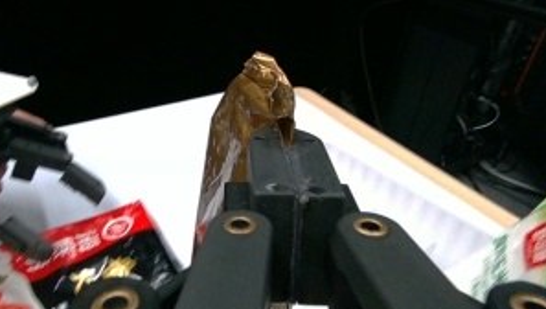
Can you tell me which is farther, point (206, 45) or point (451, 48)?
point (451, 48)

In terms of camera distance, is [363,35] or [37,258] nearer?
[37,258]

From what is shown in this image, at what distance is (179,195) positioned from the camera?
1.425ft

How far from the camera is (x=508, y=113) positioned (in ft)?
5.491

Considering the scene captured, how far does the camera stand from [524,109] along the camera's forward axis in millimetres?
1659

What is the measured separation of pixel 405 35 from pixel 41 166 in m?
1.288

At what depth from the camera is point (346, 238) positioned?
70mm

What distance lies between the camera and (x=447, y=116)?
4.489ft

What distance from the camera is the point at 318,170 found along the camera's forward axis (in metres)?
0.089

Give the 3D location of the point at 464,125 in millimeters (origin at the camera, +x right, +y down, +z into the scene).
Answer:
(703, -108, 1526)

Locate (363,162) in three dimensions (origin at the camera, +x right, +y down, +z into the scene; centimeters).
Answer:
(7.9, 0.7, 36.4)

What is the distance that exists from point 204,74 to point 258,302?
3.873ft

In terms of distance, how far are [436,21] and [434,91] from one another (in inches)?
9.01

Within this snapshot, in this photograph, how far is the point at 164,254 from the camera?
0.323 metres

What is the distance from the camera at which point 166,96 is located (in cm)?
114.4

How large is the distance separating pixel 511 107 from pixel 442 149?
1.463 ft

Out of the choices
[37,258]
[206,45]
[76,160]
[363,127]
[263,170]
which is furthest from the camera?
[206,45]

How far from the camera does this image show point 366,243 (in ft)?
0.223

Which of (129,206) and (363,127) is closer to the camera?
(129,206)

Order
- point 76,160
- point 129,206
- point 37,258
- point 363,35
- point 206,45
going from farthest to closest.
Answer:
point 363,35 → point 206,45 → point 76,160 → point 129,206 → point 37,258

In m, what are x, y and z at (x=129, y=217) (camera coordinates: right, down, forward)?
(-0.129, 0.057, 0.354)

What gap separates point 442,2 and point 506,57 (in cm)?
60.2

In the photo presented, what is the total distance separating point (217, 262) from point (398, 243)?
1.17 inches
